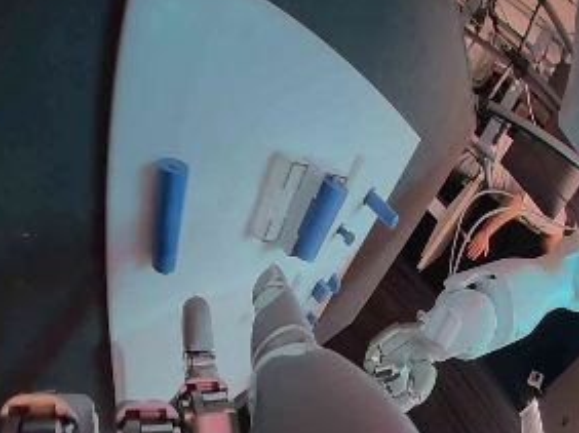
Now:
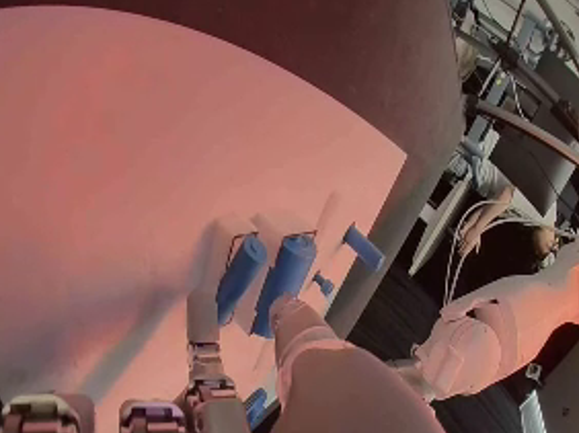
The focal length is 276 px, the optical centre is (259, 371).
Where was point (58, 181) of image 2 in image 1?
[195, 82]
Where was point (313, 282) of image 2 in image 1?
[337, 233]
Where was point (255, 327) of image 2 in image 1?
[296, 249]
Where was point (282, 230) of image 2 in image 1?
[324, 169]
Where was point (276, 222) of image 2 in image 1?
[319, 163]
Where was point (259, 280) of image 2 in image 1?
[303, 207]
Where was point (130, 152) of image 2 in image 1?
[239, 80]
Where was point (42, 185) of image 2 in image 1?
[185, 80]
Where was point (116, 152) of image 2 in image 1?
[231, 77]
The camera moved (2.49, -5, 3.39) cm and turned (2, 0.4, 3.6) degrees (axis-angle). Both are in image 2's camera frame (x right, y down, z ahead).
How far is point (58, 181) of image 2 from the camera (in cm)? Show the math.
Match in image 1: (195, 82)
Lens distortion: too large to triangulate
Depth ≈ 6.1 cm
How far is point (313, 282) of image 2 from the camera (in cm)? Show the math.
Match in image 1: (337, 233)
Lens distortion: too large to triangulate
Depth ≈ 25.3 cm
